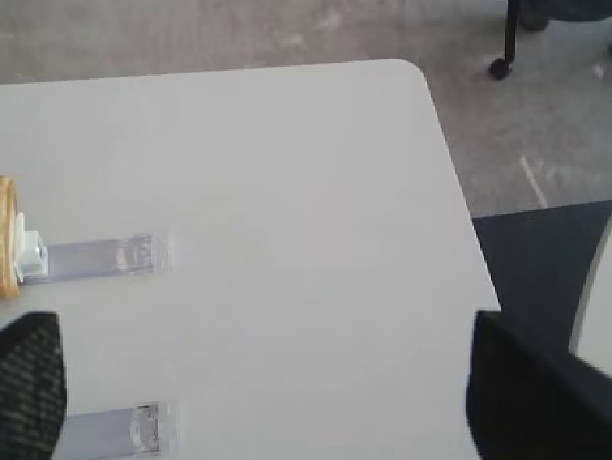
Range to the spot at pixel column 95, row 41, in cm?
169.4 centimeters
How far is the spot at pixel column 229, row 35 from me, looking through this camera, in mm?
1755 millimeters
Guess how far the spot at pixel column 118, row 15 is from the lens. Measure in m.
1.749 meters
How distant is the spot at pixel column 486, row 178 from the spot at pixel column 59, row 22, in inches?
47.6 inches
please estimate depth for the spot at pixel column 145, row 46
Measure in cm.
170.3 centimeters
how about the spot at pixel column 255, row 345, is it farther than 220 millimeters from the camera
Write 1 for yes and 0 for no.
1
